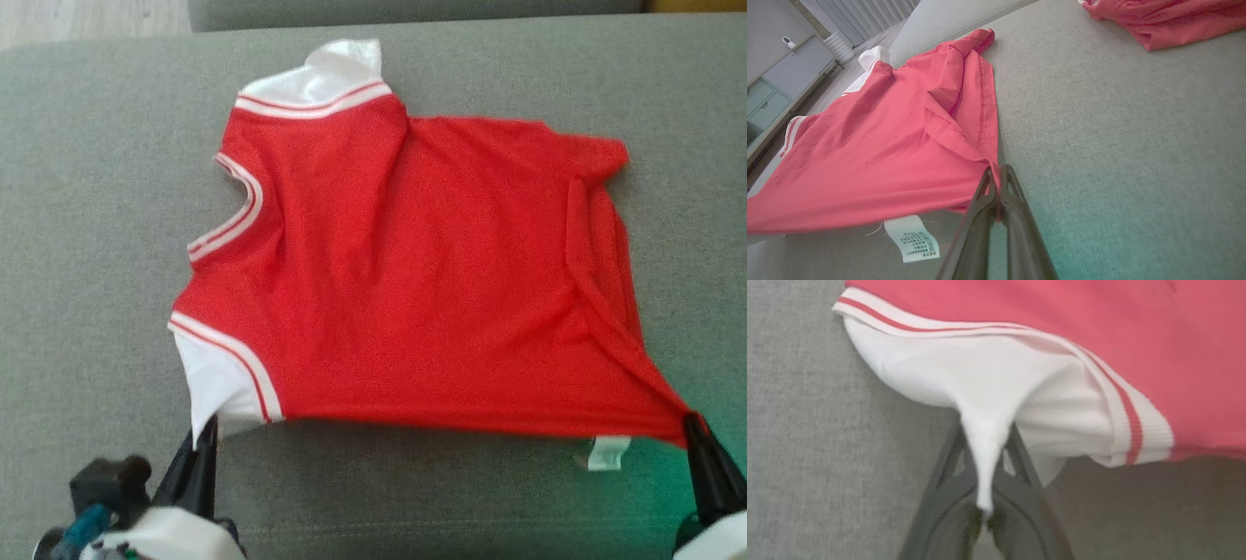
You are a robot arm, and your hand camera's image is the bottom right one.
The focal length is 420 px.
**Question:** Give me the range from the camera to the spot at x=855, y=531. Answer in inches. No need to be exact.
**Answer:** It's roughly 6 in from the lens.

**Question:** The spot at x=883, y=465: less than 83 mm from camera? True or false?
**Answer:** False

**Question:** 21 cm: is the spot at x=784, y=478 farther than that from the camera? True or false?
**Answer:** False

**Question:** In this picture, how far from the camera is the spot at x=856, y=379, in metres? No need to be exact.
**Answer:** Roughly 0.18 m from the viewpoint.

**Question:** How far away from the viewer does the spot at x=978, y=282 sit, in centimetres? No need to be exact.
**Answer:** About 20 cm from the camera.

